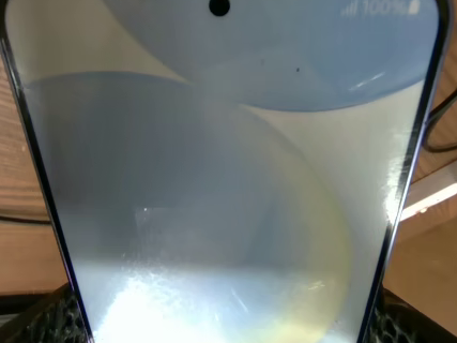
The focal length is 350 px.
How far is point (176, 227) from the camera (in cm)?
7.6
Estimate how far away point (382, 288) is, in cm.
8.4
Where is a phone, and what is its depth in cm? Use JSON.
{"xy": [225, 102], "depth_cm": 6.3}
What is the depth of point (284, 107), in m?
0.063
